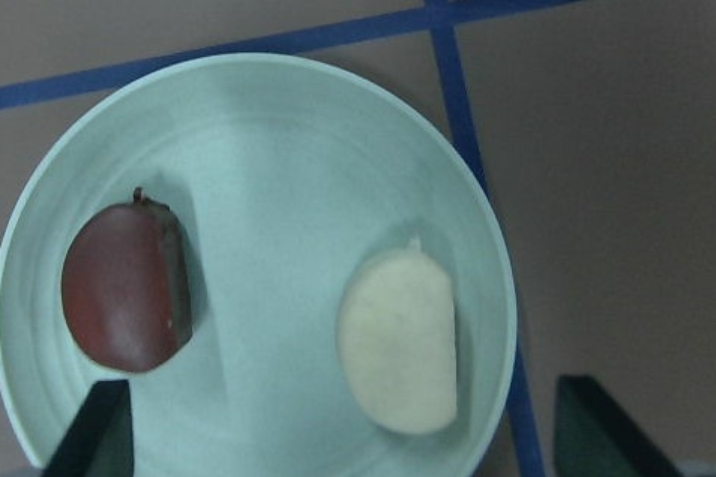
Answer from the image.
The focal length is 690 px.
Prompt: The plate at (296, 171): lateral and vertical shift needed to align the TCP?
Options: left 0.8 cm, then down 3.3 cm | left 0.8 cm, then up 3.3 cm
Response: left 0.8 cm, then up 3.3 cm

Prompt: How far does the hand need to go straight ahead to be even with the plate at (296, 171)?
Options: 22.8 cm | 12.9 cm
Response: 12.9 cm

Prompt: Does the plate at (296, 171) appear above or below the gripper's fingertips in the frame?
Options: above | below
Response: above

